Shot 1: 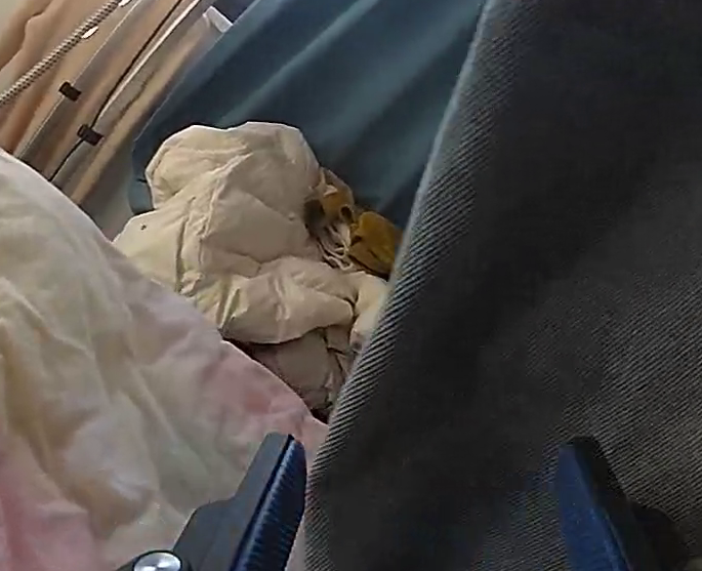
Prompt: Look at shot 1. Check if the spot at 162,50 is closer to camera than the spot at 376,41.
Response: Yes

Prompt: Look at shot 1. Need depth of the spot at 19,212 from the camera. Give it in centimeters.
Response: 40.9 cm

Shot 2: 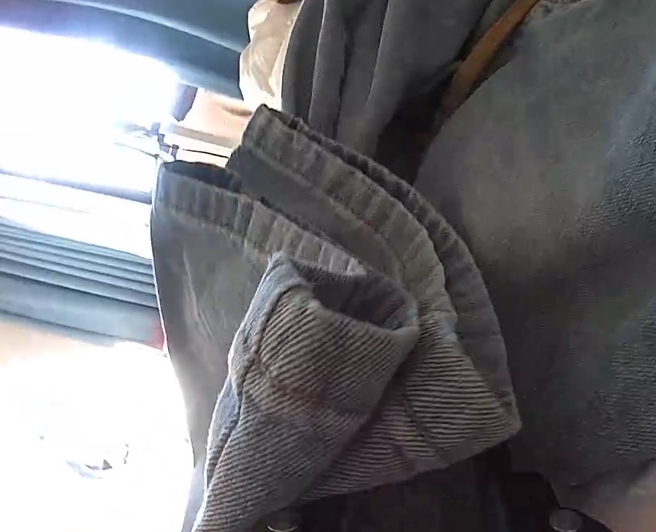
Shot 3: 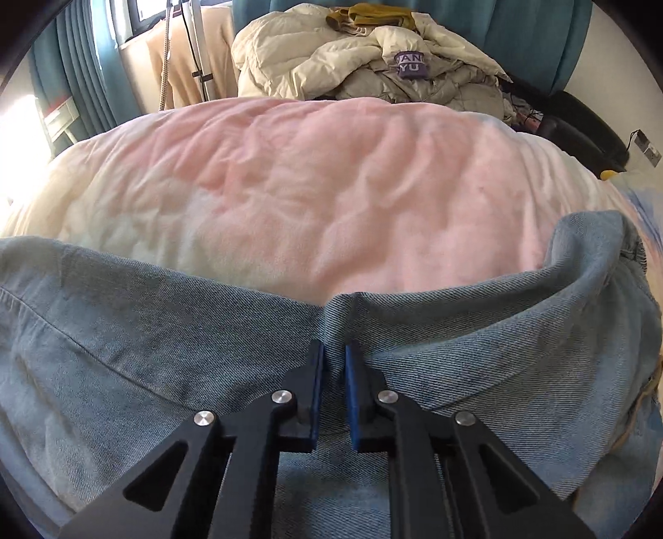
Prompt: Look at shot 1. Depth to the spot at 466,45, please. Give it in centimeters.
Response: 145.2 cm

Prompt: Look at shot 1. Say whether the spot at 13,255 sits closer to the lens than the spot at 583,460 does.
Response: No

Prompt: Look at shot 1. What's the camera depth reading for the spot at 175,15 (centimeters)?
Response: 108.8 cm

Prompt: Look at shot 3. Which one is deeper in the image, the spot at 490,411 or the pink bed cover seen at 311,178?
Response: The pink bed cover seen at 311,178

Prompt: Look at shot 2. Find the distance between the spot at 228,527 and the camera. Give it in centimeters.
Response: 7.9 cm

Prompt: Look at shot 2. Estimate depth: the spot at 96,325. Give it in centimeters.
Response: 196.5 cm

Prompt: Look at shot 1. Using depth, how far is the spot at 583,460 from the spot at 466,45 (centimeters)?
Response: 150.5 cm

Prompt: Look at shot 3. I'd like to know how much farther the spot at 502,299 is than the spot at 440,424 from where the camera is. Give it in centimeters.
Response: 4.9 cm

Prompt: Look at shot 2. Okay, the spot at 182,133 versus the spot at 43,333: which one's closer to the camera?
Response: The spot at 182,133

